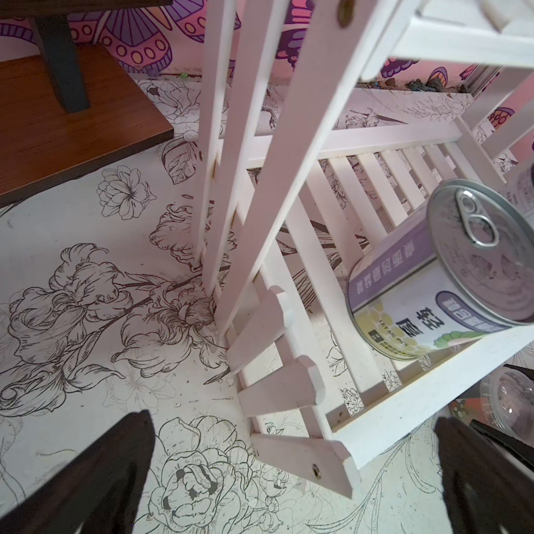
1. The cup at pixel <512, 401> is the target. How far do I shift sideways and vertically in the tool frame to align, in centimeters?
22.0 centimeters right, then 16.5 centimeters down
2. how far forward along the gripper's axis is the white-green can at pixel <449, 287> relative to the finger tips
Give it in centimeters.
roughly 5.0 centimeters
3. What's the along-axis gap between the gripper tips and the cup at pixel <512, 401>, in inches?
roughly 5.8 inches
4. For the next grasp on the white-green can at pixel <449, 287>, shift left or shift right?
right
